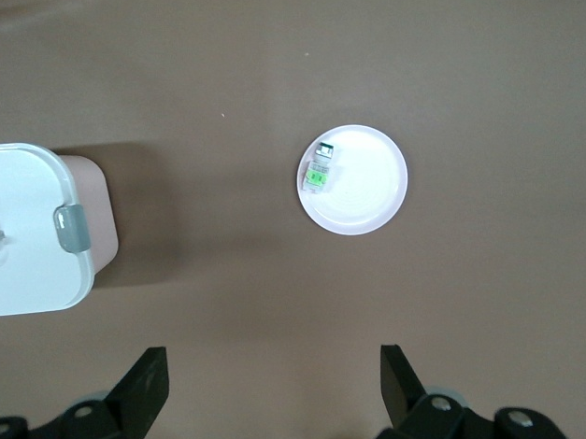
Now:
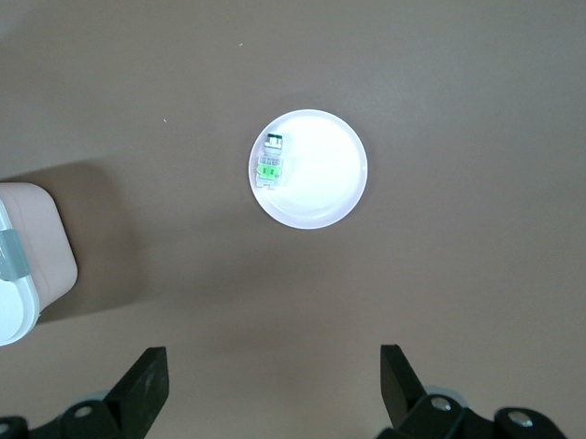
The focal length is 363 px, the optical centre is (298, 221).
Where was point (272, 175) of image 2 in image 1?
[320, 181]
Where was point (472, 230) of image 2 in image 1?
[489, 254]
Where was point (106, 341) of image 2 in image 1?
[135, 314]
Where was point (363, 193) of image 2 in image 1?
[399, 208]
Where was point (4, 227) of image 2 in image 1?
[73, 202]
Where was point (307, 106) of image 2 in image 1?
[361, 121]
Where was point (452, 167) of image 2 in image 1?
[482, 195]
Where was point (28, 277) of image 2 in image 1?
[88, 251]
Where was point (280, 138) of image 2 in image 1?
[331, 148]
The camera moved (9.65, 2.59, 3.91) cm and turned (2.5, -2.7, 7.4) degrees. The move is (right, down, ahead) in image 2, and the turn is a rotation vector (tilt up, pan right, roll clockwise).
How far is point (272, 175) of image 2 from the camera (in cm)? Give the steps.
Match in image 1: (320, 181)
Lens distortion: small
With the camera's turn undone = (320, 181) rotated by (-2.5, 2.7, -7.4) degrees = (333, 193)
Parallax in x = 333 - 272 = 61 px
Pixels from centre = 333 - 298 = 35 px
Depth = (focal length * move right - pixels from centre * move ahead) / parallax = (363 * 9.65 - 35 * 3.91) / 61 = (3502.95 - 136.85) / 61 = 3366.1 / 61 = 55.2 cm
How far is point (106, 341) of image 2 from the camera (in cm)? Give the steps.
Match in image 1: (135, 314)
Lens distortion: small
With the camera's turn undone = (135, 314) rotated by (-2.5, 2.7, -7.4) degrees = (167, 348)
Parallax in x = 167 - 106 = 61 px
Pixels from centre = 167 - 298 = -131 px
Depth = (focal length * move right - pixels from centre * move ahead) / parallax = (363 * 9.65 - (-131) * 3.91) / 61 = (3502.95 - (-512.21)) / 61 = 4015.16 / 61 = 65.8 cm
